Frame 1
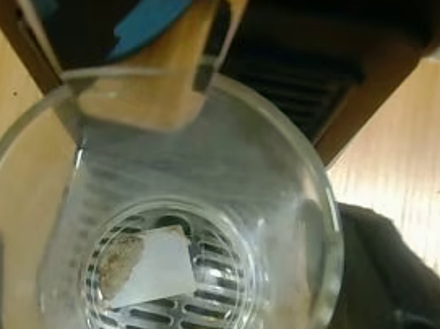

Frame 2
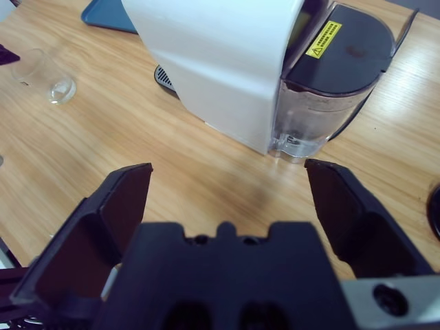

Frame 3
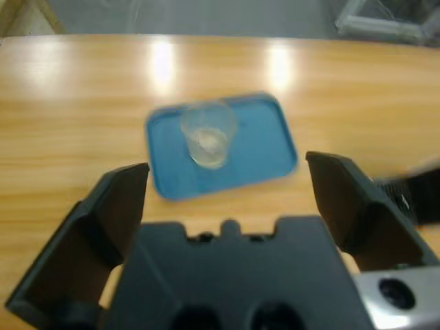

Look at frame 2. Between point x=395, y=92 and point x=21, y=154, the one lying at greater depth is point x=21, y=154.
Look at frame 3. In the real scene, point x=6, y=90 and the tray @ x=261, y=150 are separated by 47.0 cm, point to point.
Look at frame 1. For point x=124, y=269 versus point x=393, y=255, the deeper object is point x=124, y=269.
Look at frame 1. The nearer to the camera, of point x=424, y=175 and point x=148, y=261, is point x=148, y=261.
